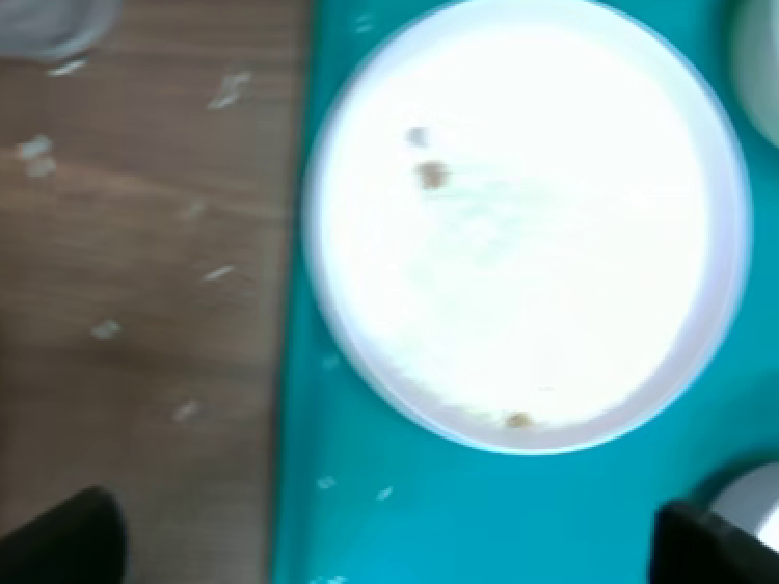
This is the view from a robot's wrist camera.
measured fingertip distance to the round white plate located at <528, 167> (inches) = 8.5
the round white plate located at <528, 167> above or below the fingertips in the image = above
